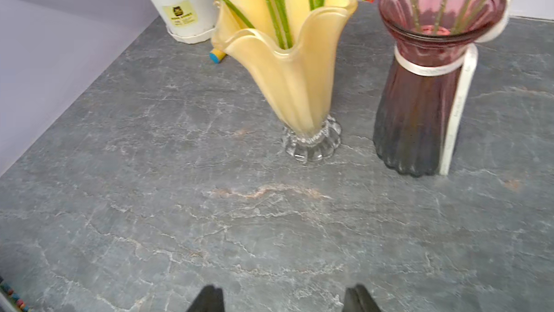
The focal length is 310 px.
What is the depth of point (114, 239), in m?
0.449
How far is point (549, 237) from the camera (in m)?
0.336
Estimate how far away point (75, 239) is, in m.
0.465
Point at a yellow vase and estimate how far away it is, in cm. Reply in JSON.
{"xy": [292, 74], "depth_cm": 30.7}
